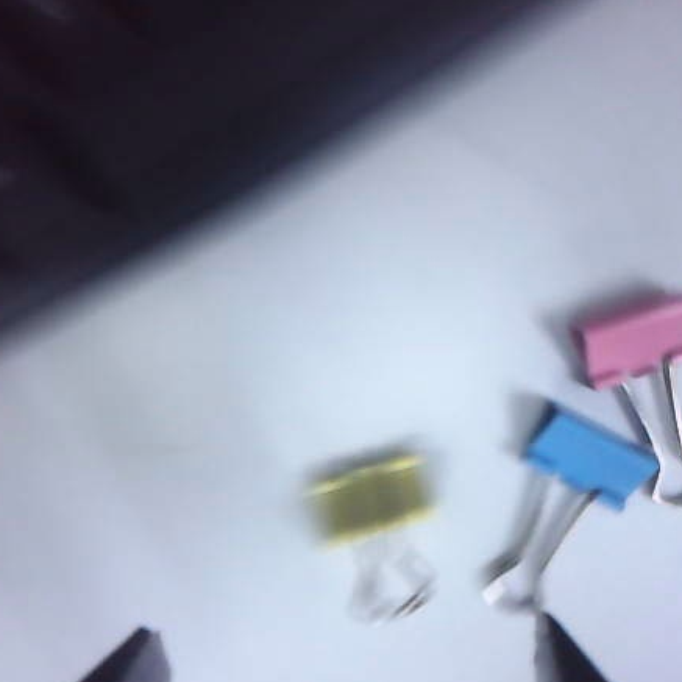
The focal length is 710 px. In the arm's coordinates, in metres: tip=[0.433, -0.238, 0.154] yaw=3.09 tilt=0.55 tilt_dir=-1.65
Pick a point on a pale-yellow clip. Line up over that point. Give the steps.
Pale-yellow clip: at (369, 498)
Going straight down, the gripper lands at: (368, 537)
Error right in the picture ~ 0.000 m
Error up in the picture ~ 0.009 m
Picture right, in the arm's axes = (cos(yaw), sin(yaw)) = (cos(3.09), sin(3.09)) = (-0.999, 0.052)
Picture up, in the arm's axes = (-sin(yaw), cos(yaw)) = (-0.052, -0.999)
Move = error right * picture right + error up * picture up = 0.000 * (-0.999, 0.052) + 0.009 * (-0.052, -0.999) = (0.000, -0.009) m
Target = tip + move = (0.433, -0.238) + (0.000, -0.009) = (0.433, -0.247) m
Distance to move = sqrt(0.000**2 + (-0.009)**2) = 0.009 m
Lined up to begin with (within 0.02 m)? 0.009 < 0.02, so yes
